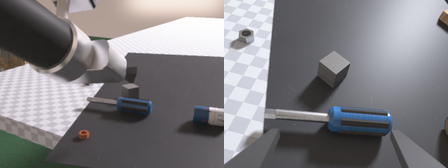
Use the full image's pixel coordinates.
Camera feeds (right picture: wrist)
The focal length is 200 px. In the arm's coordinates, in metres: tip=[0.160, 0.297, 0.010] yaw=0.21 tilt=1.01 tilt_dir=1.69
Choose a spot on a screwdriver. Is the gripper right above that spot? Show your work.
Screwdriver: pixel (341, 119)
Where the gripper would land if lowered straight down: (324, 161)
Error right in the image ≈ 0.010 m
Error up in the image ≈ 0.029 m
Image right, in the arm's axes = (cos(yaw), sin(yaw)) = (cos(0.21), sin(0.21)) = (0.978, 0.208)
Image up, in the arm's axes = (-sin(yaw), cos(yaw)) = (-0.208, 0.978)
Move = error right · image right + error up · image up = 0.010 · (0.978, 0.208) + 0.029 · (-0.208, 0.978) = (0.004, 0.030) m
Target = tip + move = (0.160, 0.297) + (0.004, 0.030) = (0.164, 0.327) m
Length of the move = √(0.004² + 0.030²) = 0.030 m
Lined up (within 0.02 m)? 0.030 ≥ 0.02, so no
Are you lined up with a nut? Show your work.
Nut: pixel (245, 34)
Where the gripper would land if lowered straight down: (324, 161)
Error right in the image ≈ -0.104 m
Error up in the image ≈ 0.144 m
Image right, in the arm's axes = (cos(yaw), sin(yaw)) = (cos(0.21), sin(0.21)) = (0.978, 0.208)
Image up, in the arm's axes = (-sin(yaw), cos(yaw)) = (-0.208, 0.978)
Move = error right · image right + error up · image up = -0.104 · (0.978, 0.208) + 0.144 · (-0.208, 0.978) = (-0.132, 0.119) m
Target = tip + move = (0.160, 0.297) + (-0.132, 0.119) = (0.028, 0.416) m
Length of the move = √((-0.132)² + 0.119²) = 0.178 m
Lined up (within 0.02 m)? 0.178 ≥ 0.02, so no
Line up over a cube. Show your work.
Cube: pixel (333, 68)
Where the gripper would land if lowered straight down: (324, 161)
Error right in the image ≈ 0.003 m
Error up in the image ≈ 0.085 m
Image right, in the arm's axes = (cos(yaw), sin(yaw)) = (cos(0.21), sin(0.21)) = (0.978, 0.208)
Image up, in the arm's axes = (-sin(yaw), cos(yaw)) = (-0.208, 0.978)
Move = error right · image right + error up · image up = 0.003 · (0.978, 0.208) + 0.085 · (-0.208, 0.978) = (-0.015, 0.084) m
Target = tip + move = (0.160, 0.297) + (-0.015, 0.084) = (0.145, 0.381) m
Length of the move = √((-0.015)² + 0.084²) = 0.085 m
Already lined up (within 0.02 m)? 0.085 ≥ 0.02, so no
